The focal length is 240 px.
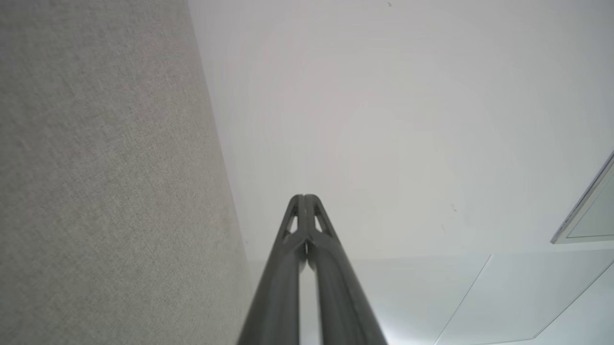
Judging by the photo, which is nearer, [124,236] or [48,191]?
[48,191]

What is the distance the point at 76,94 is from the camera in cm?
14.1

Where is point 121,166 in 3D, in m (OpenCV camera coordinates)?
(-0.137, 0.000, 0.171)

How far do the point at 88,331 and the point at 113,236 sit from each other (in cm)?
6.0

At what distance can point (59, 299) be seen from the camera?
0.414ft

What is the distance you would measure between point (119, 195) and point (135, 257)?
0.165 feet

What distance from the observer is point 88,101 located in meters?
0.148

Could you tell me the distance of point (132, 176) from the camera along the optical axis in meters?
0.180

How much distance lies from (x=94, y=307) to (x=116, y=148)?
0.107 metres

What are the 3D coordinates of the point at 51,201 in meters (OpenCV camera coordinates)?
(-0.143, 0.020, 0.125)

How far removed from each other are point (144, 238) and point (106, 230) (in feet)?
0.115

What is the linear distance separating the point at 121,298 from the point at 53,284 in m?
0.052

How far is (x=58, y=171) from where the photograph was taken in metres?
0.129

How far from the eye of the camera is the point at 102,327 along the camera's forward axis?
15.0 centimetres

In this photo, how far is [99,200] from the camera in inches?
6.03

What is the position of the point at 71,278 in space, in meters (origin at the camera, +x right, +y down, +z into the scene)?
(-0.141, 0.067, 0.133)

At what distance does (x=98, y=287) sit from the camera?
149 mm

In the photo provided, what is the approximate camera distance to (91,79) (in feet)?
0.496

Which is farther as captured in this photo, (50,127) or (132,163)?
(132,163)

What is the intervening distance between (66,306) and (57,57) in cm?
14.7
